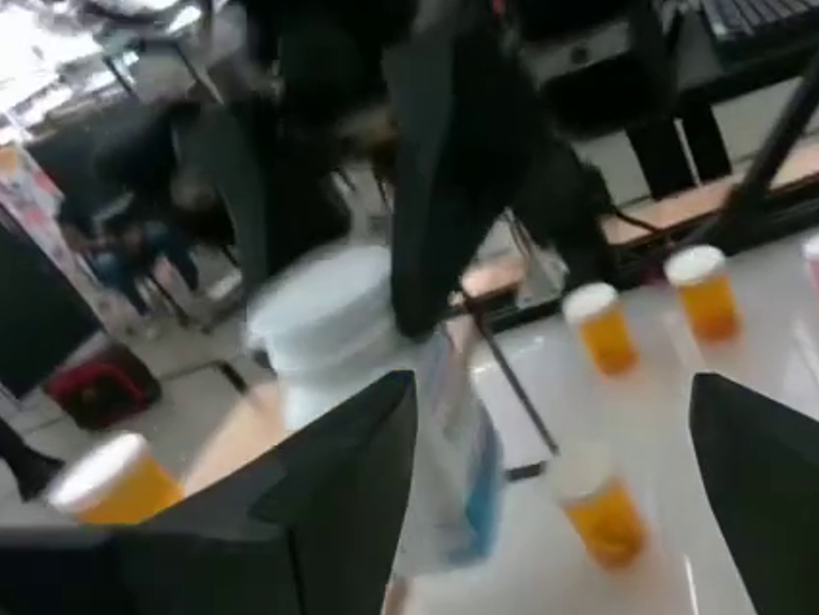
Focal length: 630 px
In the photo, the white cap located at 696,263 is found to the right of the gripper.
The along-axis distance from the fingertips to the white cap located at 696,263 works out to 38.3cm.
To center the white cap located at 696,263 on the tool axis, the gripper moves 14.7cm right and 9.6cm down.
